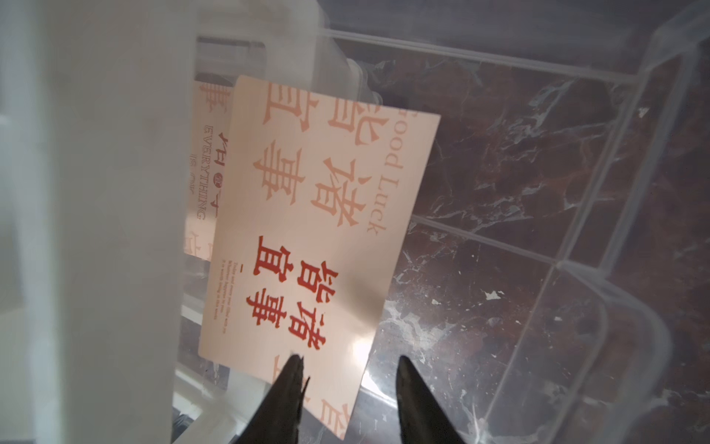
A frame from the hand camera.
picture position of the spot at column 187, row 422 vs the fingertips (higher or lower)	lower
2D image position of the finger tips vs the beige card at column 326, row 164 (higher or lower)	lower
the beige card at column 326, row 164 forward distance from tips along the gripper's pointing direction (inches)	2
